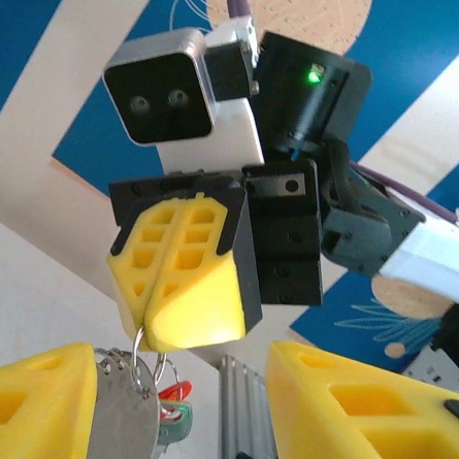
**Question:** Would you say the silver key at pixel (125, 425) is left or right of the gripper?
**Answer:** left

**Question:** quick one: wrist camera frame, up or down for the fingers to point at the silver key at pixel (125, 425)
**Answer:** down

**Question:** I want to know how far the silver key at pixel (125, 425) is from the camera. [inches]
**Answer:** 4.9 inches

